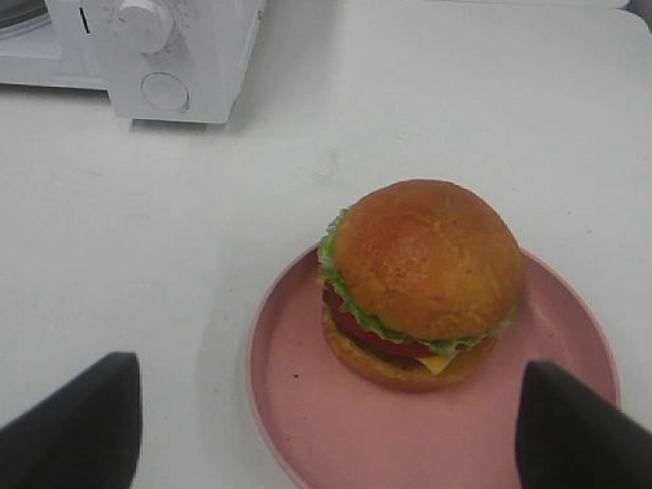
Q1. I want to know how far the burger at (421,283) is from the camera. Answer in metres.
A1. 0.330

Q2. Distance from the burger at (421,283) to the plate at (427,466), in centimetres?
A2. 9.9

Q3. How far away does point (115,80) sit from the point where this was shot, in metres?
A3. 0.495

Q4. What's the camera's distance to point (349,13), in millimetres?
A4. 652

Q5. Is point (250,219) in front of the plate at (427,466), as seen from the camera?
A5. no

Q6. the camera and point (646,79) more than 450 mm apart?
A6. yes

